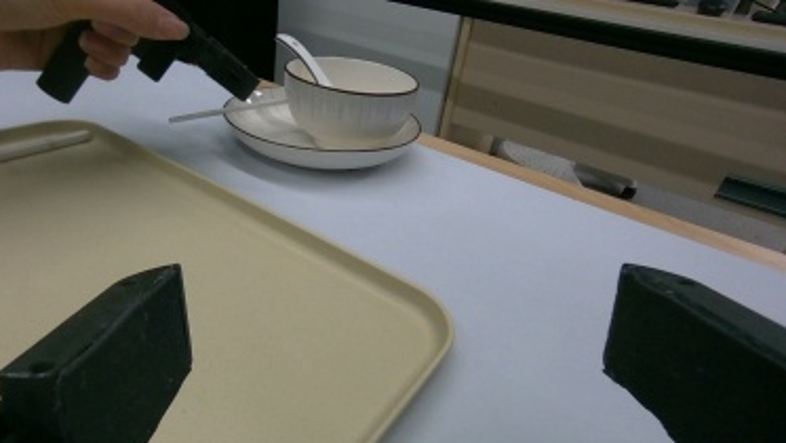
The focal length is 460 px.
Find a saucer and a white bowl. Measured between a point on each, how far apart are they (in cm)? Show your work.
Saucer: pixel (285, 150), depth ≈ 35.7 cm
White bowl: pixel (357, 112), depth ≈ 35.6 cm
Difference in the image plane ≈ 6.3 cm
Depth difference = 35.7 - 35.6 = 0.1 cm
Total distance = √(difference in the image plane² + depth difference²) = √(6.3² + 0.1²) = 6.3 cm
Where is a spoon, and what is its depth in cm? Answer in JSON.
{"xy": [281, 39], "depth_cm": 41.3}
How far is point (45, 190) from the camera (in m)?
0.308
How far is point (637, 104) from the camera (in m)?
1.163
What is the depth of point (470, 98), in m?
1.423
